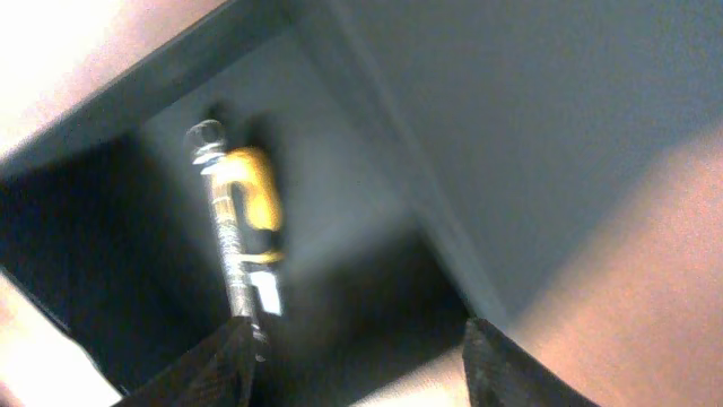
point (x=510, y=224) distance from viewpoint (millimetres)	239
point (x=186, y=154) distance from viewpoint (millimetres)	230
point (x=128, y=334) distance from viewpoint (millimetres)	206
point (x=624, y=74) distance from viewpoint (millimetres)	215
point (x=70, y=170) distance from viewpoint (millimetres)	220
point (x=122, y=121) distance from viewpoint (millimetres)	198
